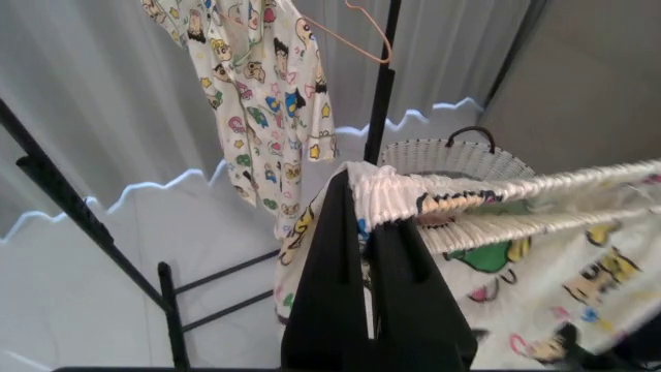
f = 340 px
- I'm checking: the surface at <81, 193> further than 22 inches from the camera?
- yes
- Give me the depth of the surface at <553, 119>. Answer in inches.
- 58.4 inches
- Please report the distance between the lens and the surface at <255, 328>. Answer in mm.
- 1099 millimetres
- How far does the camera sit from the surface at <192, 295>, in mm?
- 1156 millimetres
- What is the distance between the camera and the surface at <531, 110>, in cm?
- 156.4 centimetres
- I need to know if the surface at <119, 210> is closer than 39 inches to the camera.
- no
